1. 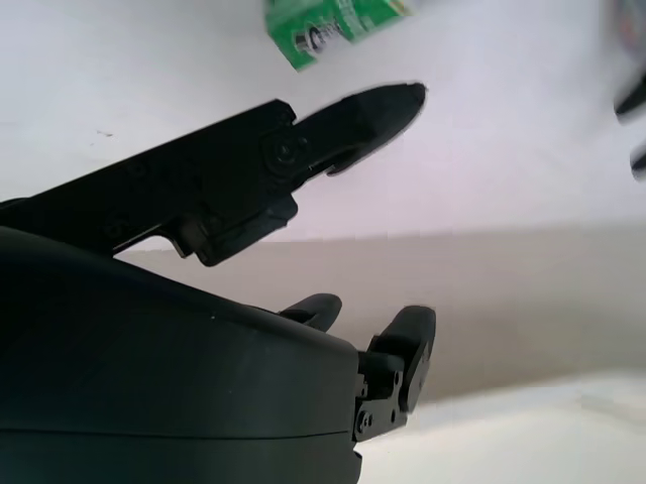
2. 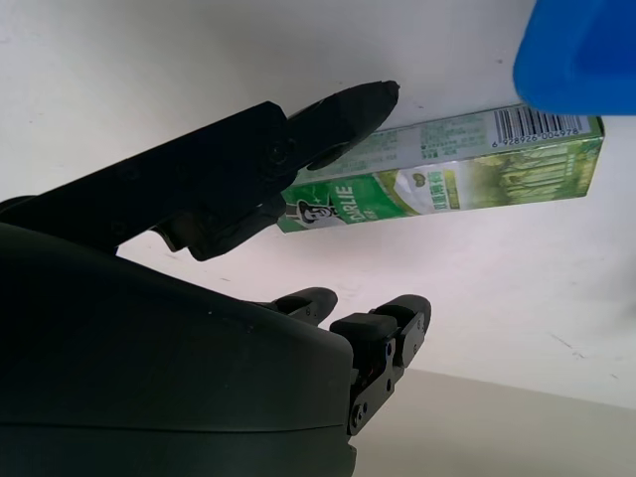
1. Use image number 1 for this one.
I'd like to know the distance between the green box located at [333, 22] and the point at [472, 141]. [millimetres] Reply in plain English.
Around 235 mm.
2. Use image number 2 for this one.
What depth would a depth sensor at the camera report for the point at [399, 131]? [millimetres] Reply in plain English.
Roughly 178 mm.
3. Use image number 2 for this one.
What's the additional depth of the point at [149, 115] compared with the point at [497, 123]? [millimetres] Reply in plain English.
Depth difference is 30 mm.
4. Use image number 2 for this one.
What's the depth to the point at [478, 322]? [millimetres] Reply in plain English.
Approximately 369 mm.
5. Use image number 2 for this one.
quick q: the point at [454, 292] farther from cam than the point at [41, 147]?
Yep.
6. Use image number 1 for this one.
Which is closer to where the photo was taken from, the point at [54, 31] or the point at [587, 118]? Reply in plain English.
The point at [54, 31] is nearer the lens.
